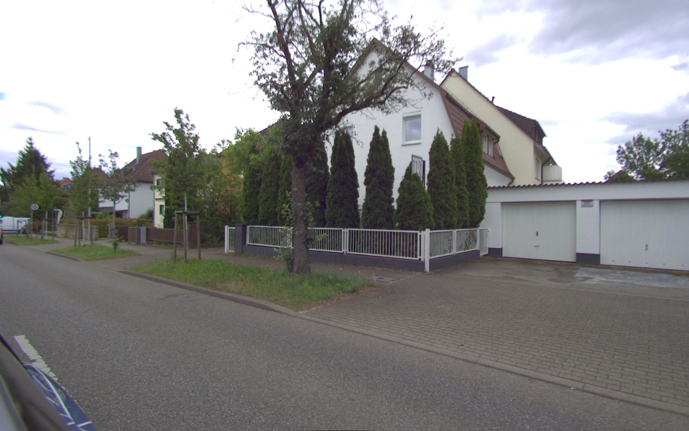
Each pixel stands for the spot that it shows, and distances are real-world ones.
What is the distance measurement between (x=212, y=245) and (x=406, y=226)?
12.4 metres

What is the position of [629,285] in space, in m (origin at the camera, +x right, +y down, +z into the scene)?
(6.57, 1.57, 8.10)

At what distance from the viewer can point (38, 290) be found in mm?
8255

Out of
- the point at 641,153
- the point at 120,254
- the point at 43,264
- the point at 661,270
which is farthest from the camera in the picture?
the point at 641,153

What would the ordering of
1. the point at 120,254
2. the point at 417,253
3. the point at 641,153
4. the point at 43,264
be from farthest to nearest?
the point at 641,153 → the point at 120,254 → the point at 43,264 → the point at 417,253

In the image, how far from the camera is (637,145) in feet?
131

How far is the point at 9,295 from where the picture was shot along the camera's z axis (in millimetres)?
7508

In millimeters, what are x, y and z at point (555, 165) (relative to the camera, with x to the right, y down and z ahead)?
(17767, -3927, 29401)

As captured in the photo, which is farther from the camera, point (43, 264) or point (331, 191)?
point (43, 264)

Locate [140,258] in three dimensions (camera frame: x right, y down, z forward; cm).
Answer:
(-848, 184, 1525)

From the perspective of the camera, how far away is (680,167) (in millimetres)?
25194

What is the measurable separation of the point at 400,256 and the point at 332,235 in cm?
256

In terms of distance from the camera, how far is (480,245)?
13.2m

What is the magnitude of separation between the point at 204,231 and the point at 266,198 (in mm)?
7857

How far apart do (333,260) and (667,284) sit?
851 centimetres

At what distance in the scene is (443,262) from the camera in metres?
10.2

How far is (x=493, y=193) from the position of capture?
1381 centimetres

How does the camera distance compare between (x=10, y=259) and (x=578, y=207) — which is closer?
(x=578, y=207)

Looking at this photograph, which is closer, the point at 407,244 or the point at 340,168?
the point at 407,244

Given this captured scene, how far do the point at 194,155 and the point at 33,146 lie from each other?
232 ft

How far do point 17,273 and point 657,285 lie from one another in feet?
58.7

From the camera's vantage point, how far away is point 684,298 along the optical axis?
6106 mm

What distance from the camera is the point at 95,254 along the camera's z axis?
15.8 metres
